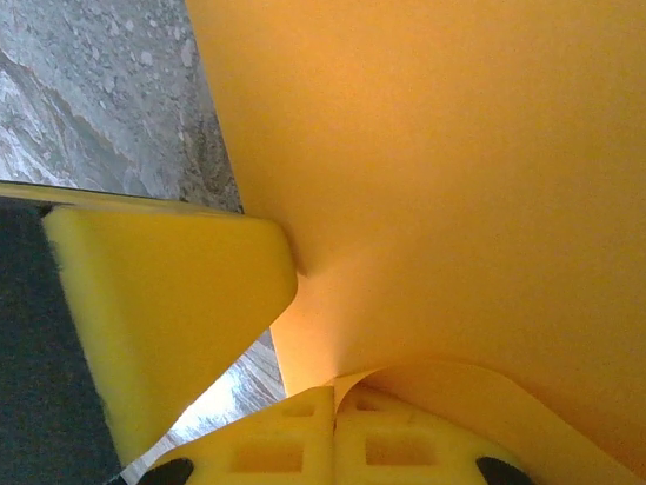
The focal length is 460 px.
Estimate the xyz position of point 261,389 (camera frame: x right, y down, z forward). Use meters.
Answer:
(-0.016, 0.039, 0.123)

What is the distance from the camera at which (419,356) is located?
0.075 meters

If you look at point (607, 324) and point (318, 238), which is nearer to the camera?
point (607, 324)

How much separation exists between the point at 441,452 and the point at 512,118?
4.6cm

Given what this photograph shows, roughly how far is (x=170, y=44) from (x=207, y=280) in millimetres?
50

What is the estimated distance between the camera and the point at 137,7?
91 mm

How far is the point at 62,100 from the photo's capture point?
13.7cm

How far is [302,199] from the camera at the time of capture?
79mm

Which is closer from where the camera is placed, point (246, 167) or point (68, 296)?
point (68, 296)

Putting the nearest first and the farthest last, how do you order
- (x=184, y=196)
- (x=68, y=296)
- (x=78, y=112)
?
(x=68, y=296) < (x=184, y=196) < (x=78, y=112)

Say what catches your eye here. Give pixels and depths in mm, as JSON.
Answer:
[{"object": "paper", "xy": [481, 127], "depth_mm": 53}]

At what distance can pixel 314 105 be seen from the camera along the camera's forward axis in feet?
0.226

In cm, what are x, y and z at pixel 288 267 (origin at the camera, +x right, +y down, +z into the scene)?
(-0.6, 0.5, 8.6)

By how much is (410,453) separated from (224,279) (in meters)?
0.040

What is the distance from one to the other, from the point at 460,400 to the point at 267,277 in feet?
0.121

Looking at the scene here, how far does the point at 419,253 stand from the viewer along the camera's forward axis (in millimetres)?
67

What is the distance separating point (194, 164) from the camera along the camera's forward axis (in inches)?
3.92

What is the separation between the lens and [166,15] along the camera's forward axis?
0.279 ft
